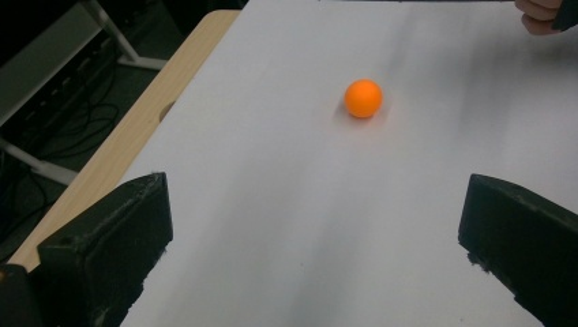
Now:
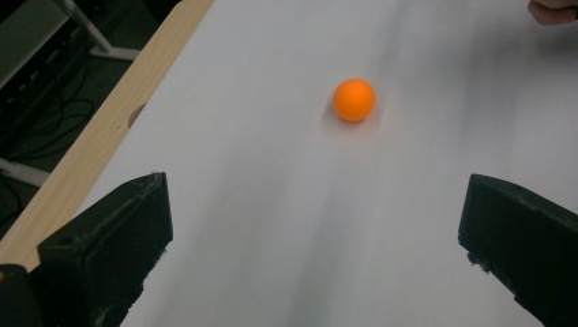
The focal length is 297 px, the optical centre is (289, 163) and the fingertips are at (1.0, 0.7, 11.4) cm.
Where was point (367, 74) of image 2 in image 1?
[376, 75]
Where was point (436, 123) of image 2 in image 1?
[438, 121]
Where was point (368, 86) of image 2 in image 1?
[377, 86]
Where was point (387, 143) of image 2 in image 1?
[393, 138]
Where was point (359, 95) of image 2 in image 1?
[368, 93]
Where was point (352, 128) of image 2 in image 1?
[361, 124]
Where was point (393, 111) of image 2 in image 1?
[399, 108]
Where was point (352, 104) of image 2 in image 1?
[362, 102]
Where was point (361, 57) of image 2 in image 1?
[372, 63]
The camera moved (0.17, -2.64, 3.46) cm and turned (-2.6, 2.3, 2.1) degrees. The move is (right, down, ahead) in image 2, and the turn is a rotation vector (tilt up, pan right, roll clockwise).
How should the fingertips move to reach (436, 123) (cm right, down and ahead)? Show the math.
Match in image 1: (438, 121)
Lens distortion: small
Corrected for the turn = (438, 121) rotated by (2.6, -2.3, -2.1) degrees = (423, 103)
Parallax in y = 103 - 123 = -20 px
Pixels from centre = 103 - 163 = -60 px
Depth = (focal length * move down - pixels from centre * move ahead) / parallax = (297 * (-2.64) - (-60) * 3.46) / (-20) = (-784.08 - (-207.6)) / (-20) = -576.48 / (-20) = 28.8 cm
Right of the camera = (x - centre x) * depth / focal length = (436 - 289) * 28.8 / 297 = 14.3 cm
Down from the camera = (y - centre y) * depth / focal length = (123 - 163) * 28.8 / 297 = -3.9 cm
Offset = (right, down, depth) - fingertips = (14.3, -3.9, 28.8) - (1.0, 0.7, 11.4) = (13.3, -4.6, 17.4) cm
Would closing now pinch that exact spot? no
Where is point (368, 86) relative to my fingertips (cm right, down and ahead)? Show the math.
Match in image 1: (377, 86)
Lens distortion: small
Corrected for the turn = (377, 86) rotated by (2.6, -2.3, -2.1) degrees = (362, 69)
Parallax in y = 69 - 86 = -17 px
Pixels from centre = 69 - 163 = -94 px
Depth = (focal length * move down - pixels from centre * move ahead) / parallax = (297 * (-2.64) - (-94) * 3.46) / (-17) = (-784.08 - (-325.24)) / (-17) = -458.84 / (-17) = 27.0 cm
Right of the camera = (x - centre x) * depth / focal length = (368 - 289) * 27.0 / 297 = 7.2 cm
Down from the camera = (y - centre y) * depth / focal length = (86 - 163) * 27.0 / 297 = -7.0 cm
Offset = (right, down, depth) - fingertips = (7.2, -7.0, 27.0) - (1.0, 0.7, 11.4) = (6.2, -7.7, 15.6) cm
Would closing now pinch that exact spot? no
